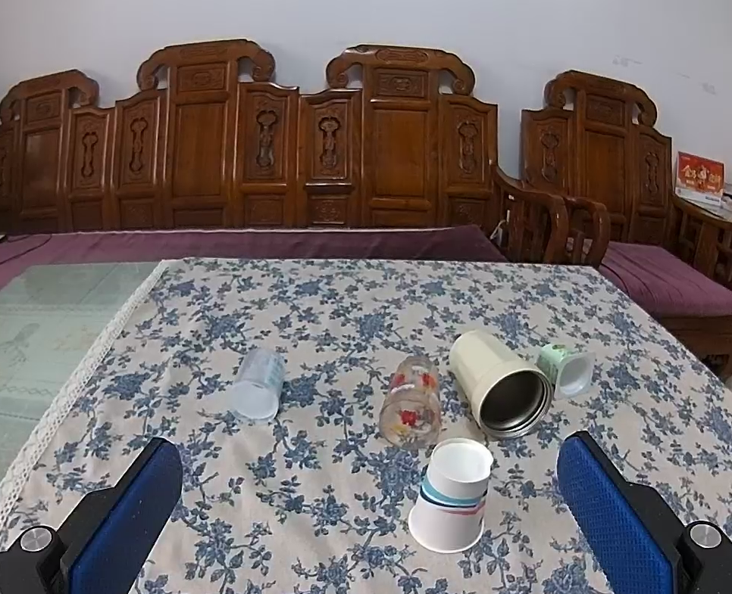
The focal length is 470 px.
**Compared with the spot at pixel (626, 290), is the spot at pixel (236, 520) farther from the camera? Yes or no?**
no

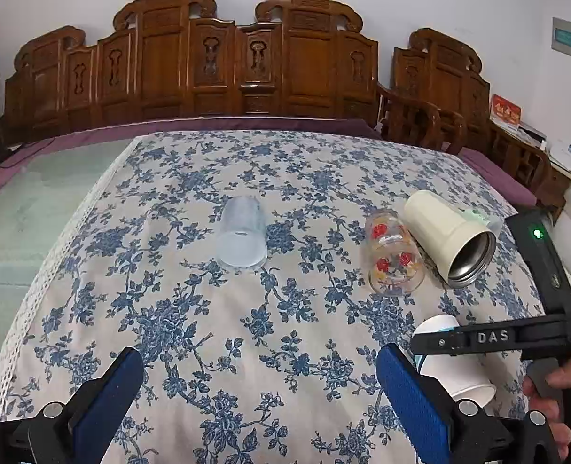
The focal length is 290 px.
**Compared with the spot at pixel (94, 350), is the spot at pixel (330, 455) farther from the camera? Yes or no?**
no

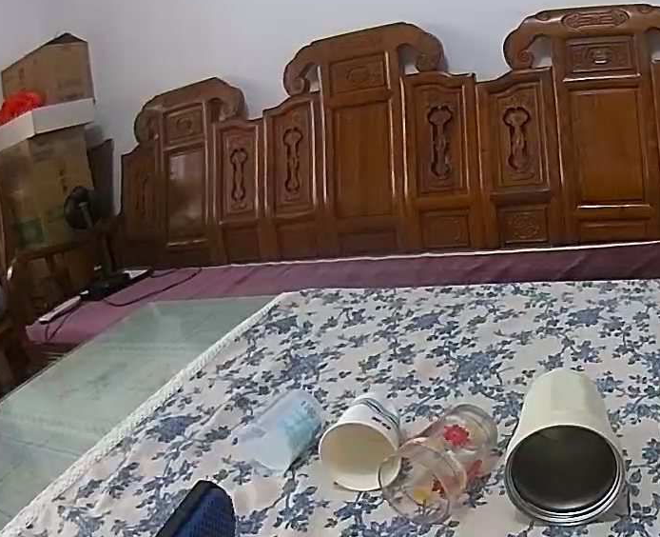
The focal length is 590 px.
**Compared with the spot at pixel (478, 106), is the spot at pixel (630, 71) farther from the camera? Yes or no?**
no

